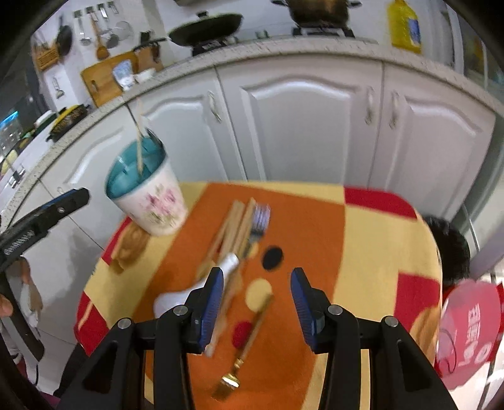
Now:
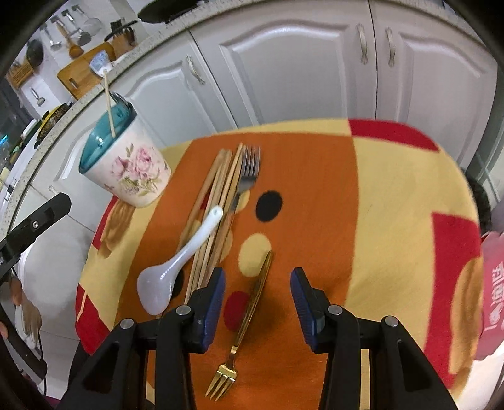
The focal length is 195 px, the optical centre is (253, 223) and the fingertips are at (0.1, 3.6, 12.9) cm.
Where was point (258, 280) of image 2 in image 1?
[260, 314]
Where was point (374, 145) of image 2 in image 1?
[362, 213]
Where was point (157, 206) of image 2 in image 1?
[174, 241]
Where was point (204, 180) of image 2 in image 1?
[219, 226]
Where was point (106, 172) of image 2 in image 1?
[135, 204]
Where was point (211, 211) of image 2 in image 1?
[226, 256]
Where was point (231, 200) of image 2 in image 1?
[242, 249]
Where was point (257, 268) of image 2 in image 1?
[260, 305]
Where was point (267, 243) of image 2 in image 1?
[269, 287]
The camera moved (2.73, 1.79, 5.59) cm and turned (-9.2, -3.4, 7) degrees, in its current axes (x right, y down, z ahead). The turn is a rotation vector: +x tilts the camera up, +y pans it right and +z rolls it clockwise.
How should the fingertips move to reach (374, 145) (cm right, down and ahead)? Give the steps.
Same point in image 1: (362, 213)
Lens distortion: too large to triangulate
Estimated depth ≈ 19.0 cm
Right of the camera ≈ 14.8 cm
Down from the camera ≈ -9.6 cm
Offset = (right, down, depth) - fingertips = (14.8, -9.6, 19.0) - (0.1, 3.6, 12.9) = (14.7, -13.2, 6.1) cm
Between the fingers? no
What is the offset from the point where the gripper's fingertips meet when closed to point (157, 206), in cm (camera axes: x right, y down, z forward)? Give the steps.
Same point in image 1: (174, 241)
Lens distortion: too large to triangulate
Estimated depth ≈ 26.0 cm
Right of the camera ≈ -14.2 cm
Down from the camera ≈ -2.6 cm
Offset = (right, down, depth) - fingertips = (-14.2, -2.6, 26.0) - (0.1, 3.6, 12.9) = (-14.3, -6.2, 13.1) cm
Between the fingers? no
